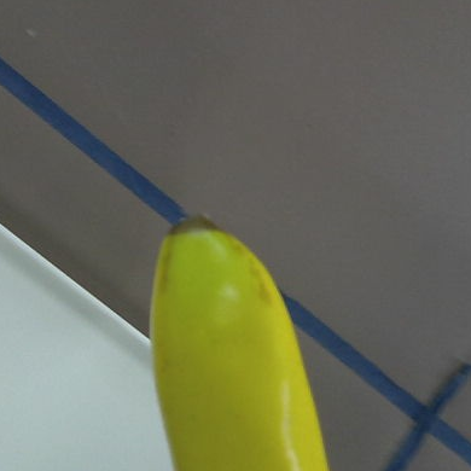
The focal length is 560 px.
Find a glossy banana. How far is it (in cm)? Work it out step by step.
Pixel: (232, 385)
Endpoints: (158, 396), (302, 366)
Size in pixels = sqrt((302 - 158)^2 + (396 - 366)^2) = 147 px
Real size ≈ 4.3 cm
Distance from the camera = focal length * real size / size in pixels = 560 * 4.3 / 147 = 16.4 cm
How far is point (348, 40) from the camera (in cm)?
29.7
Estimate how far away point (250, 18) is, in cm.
28.9
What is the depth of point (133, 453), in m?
0.274
